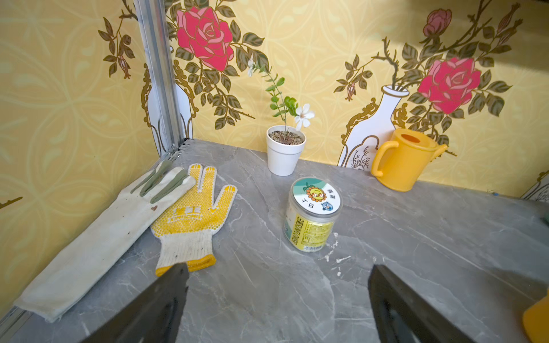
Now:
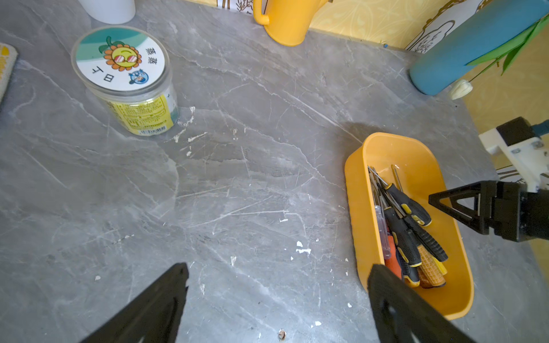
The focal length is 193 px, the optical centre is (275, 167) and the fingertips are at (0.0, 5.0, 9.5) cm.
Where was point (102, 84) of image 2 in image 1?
[308, 209]
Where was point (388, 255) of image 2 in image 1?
out of view
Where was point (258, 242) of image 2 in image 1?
out of view
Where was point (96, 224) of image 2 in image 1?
[272, 328]
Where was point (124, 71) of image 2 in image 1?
[318, 202]
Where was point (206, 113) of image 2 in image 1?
[346, 239]
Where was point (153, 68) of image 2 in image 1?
[334, 202]
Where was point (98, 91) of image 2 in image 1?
[304, 213]
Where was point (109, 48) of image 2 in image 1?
[308, 188]
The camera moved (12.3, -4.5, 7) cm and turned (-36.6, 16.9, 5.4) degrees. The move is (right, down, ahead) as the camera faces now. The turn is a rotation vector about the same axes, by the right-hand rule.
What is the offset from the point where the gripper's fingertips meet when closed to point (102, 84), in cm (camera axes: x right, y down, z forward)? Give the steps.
Match in image 1: (308, 209)
Lens distortion: small
Without the rotation = (308, 209) rotated by (36.6, -16.9, -5.4) degrees = (247, 78)
Shift in x = 247 - 102 = 145 px
Pixels from centre = 247 - 275 = -28 px
Depth = (focal length · move right - pixels from centre · move ahead) / shift = (193 · 12.3 - (-28) · 7) / 145 = (2373.9 - (-196)) / 145 = 2569.9 / 145 = 17.7 cm
Right of the camera ≈ -16.0 cm
Down from the camera ≈ -7.2 cm
From the fingertips = (right, down, depth) - fingertips = (-16.0, -7.2, 17.7) - (0.0, 5.0, 9.5) = (-16.0, -12.2, 8.2) cm
Is that point where the fingertips would close? no
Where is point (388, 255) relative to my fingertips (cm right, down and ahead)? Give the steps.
Match in image 1: out of view, so can't triangulate
Depth ≈ 27.3 cm
Right of the camera ≈ 16.0 cm
Down from the camera ≈ 11.8 cm
From the fingertips = (right, down, depth) - fingertips = (16.0, 11.8, 27.3) - (0.0, 5.0, 9.5) = (16.0, 6.8, 17.8) cm
Is that point where the fingertips would close? no
